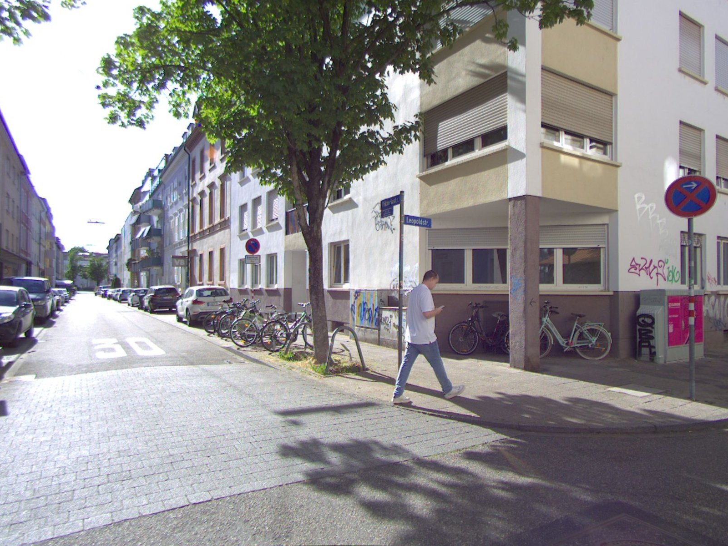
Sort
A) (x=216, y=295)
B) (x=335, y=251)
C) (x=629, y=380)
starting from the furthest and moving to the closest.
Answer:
1. (x=216, y=295)
2. (x=335, y=251)
3. (x=629, y=380)

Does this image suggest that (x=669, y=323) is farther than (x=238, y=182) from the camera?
No

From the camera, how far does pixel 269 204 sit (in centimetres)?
1906

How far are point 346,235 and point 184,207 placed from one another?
84.3 feet

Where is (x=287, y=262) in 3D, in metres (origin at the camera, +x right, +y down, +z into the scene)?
(-3.07, -0.40, 17.77)

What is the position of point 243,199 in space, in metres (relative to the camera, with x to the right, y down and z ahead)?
(-6.04, -3.54, 22.12)

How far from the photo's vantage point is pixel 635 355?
9.77m

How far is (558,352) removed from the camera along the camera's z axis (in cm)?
999

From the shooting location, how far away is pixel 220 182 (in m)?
25.9

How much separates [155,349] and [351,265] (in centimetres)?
574

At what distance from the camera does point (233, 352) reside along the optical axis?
10.3 m

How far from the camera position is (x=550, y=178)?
8.74 m

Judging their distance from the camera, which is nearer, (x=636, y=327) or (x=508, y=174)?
(x=508, y=174)

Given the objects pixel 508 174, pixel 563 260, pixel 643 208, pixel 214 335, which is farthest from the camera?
pixel 214 335

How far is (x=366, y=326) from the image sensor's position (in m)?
11.9

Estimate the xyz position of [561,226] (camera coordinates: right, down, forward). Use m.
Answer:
(4.44, -1.01, 10.31)

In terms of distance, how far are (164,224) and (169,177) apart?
15.2ft

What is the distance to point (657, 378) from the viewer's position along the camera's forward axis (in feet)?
24.1

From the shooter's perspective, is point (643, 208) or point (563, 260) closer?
point (643, 208)

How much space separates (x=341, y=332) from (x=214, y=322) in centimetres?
394

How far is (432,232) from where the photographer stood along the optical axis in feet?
35.7

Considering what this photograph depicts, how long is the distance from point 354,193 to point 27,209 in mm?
50802

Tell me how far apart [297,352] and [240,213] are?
46.7ft
